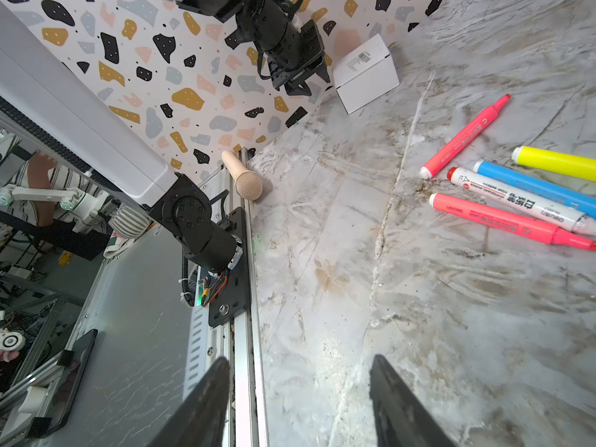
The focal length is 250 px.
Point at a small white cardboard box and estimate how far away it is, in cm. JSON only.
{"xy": [366, 72], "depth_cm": 39.6}
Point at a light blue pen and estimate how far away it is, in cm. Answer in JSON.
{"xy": [555, 193], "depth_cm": 20.2}
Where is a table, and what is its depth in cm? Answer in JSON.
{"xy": [453, 332], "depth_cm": 20.3}
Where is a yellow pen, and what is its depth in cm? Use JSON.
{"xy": [589, 170], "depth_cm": 19.9}
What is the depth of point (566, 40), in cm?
28.2
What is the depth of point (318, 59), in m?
0.42
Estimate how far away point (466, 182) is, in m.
0.25
